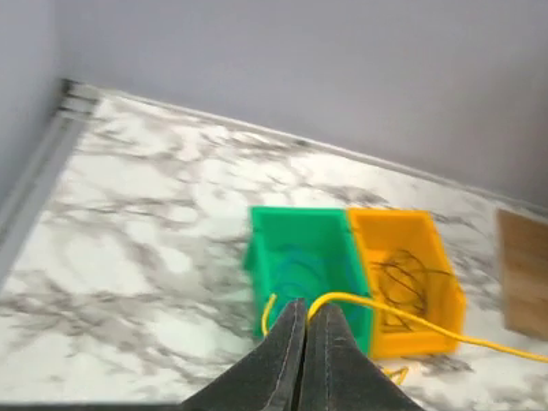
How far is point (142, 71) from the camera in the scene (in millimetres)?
814

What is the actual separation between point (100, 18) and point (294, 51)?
0.854 ft

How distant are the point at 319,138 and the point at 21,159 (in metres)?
0.417

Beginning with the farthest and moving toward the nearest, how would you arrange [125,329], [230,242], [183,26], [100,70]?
[100,70] > [183,26] > [230,242] > [125,329]

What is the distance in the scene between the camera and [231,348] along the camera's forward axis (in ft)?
1.941

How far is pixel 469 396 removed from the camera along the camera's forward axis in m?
0.610

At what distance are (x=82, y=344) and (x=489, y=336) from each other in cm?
49.7

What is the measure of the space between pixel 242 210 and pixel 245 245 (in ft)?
0.187

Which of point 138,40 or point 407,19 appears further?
point 138,40

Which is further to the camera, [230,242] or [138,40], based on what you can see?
[138,40]

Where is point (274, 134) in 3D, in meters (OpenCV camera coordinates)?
(0.002, -0.108, 0.843)

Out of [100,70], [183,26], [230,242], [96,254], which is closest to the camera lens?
[96,254]

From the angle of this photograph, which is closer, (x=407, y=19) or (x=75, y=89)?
(x=407, y=19)

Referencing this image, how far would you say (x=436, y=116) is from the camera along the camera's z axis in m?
0.793

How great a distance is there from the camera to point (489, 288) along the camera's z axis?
0.731m

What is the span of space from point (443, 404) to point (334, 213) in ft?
0.862

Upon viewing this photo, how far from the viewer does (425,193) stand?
2.734 ft

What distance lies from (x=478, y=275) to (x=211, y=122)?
0.456 meters

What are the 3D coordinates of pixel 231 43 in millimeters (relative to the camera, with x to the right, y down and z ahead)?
(-55, -220, 758)

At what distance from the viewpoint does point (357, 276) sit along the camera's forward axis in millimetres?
596

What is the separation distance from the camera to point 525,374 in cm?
64.7

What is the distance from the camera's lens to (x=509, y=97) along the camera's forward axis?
0.749 meters

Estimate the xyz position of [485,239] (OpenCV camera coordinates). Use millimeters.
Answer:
(327, 52, 795)
